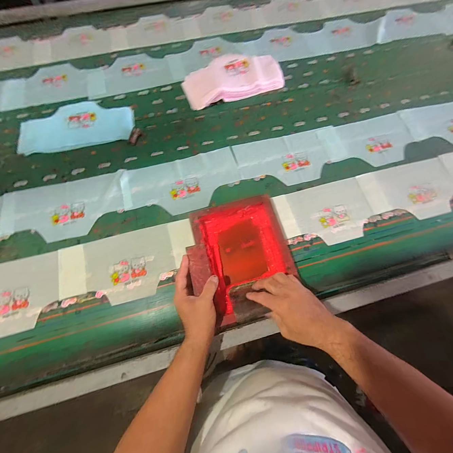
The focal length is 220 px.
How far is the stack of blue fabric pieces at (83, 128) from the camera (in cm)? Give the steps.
Endpoints: (18, 136), (134, 116)
Physical span ~ 36.0 cm
Span in pixels = sqrt((134 - 18)**2 + (136 - 116)**2) = 118 px
Depth = focal length * physical span / span in pixels = 220 * 36.0 / 118 = 67.1 cm
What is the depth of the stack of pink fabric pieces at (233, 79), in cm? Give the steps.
Endpoints: (182, 91), (279, 64)
Physical span ~ 33.3 cm
Span in pixels = sqrt((279 - 182)**2 + (91 - 64)**2) = 101 px
Depth = focal length * physical span / span in pixels = 220 * 33.3 / 101 = 72.5 cm
